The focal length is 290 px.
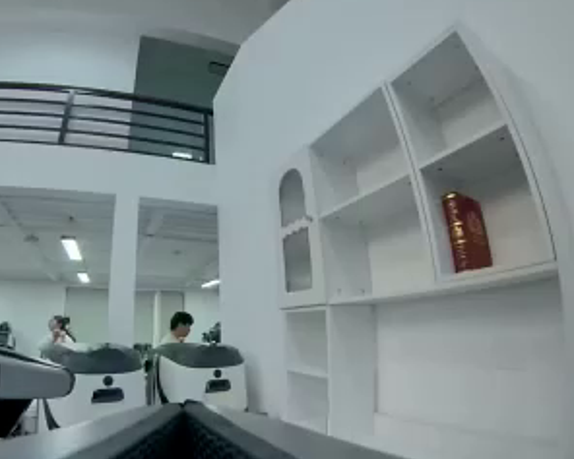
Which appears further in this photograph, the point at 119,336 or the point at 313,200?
the point at 119,336

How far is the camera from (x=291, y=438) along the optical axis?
3.07 inches

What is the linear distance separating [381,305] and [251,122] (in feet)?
5.896

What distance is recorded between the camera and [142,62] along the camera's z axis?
361.4 centimetres

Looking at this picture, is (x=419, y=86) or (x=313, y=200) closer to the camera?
(x=419, y=86)

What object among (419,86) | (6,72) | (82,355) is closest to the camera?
(419,86)

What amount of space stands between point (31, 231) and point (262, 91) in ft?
11.071

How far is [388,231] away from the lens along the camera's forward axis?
119.6 cm

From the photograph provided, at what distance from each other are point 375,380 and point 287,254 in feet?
2.043

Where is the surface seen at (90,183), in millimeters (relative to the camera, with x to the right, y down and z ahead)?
(-1735, -465, 2224)

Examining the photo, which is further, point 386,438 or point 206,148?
point 206,148

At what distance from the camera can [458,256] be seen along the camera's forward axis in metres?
0.800

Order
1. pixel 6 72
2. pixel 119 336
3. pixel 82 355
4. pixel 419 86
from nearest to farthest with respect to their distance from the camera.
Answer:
pixel 419 86 → pixel 82 355 → pixel 119 336 → pixel 6 72

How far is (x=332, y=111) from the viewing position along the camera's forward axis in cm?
152.1

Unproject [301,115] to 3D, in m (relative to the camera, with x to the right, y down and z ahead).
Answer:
(0.107, -0.678, 1.756)

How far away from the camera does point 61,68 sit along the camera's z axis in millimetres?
2699

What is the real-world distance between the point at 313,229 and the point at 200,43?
4.097 metres

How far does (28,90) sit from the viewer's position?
228.3cm

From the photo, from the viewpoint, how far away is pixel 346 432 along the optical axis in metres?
0.955

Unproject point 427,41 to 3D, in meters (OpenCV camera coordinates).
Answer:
(0.577, -0.709, 1.065)

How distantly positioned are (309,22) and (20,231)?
3.952 metres

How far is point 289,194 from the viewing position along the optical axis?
53.18 inches

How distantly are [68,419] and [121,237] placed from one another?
1.618 m
